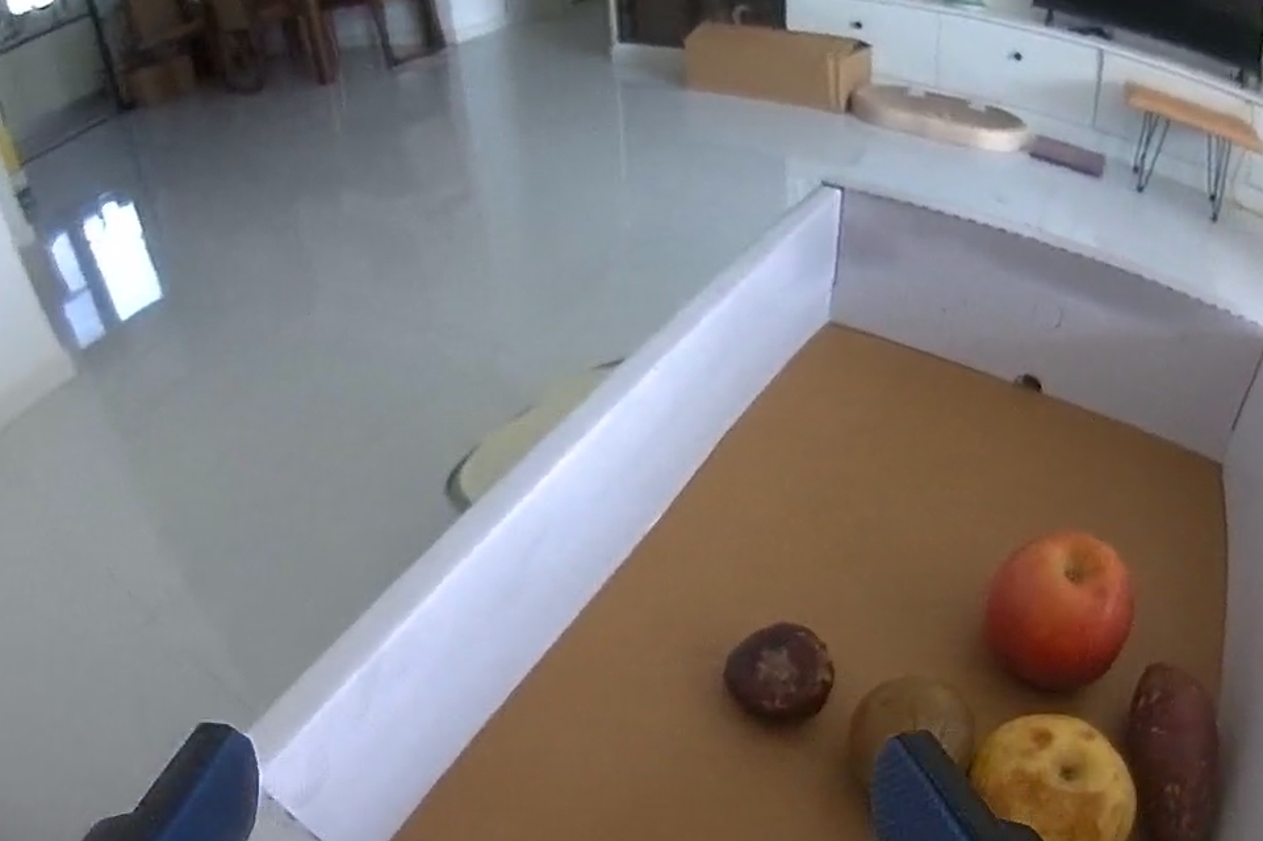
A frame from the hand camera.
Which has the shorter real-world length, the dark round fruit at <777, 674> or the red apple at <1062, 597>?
the dark round fruit
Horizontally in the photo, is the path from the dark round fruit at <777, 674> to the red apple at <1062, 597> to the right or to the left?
right
